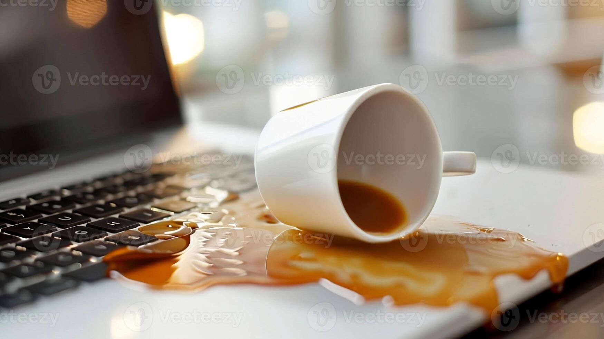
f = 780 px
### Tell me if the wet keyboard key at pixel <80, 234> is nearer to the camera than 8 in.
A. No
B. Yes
A

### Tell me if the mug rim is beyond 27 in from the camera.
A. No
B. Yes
A

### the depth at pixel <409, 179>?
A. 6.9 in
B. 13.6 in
B

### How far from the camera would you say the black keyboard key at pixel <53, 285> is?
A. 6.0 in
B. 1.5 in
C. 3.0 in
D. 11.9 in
D

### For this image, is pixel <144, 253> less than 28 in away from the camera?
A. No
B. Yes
B

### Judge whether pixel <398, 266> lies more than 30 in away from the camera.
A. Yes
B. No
B

